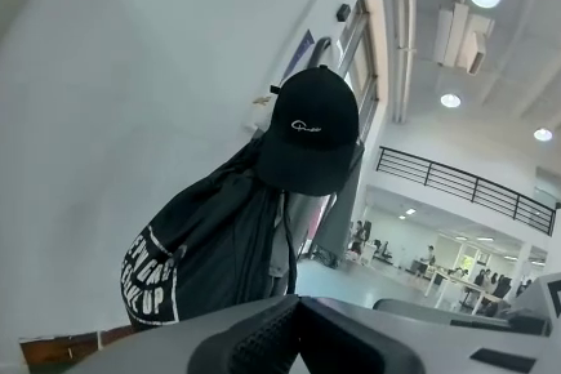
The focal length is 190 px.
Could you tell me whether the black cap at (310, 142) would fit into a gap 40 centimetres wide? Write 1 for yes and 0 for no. 1
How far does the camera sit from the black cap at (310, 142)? The black cap at (310, 142) sits about 30.8 centimetres away.
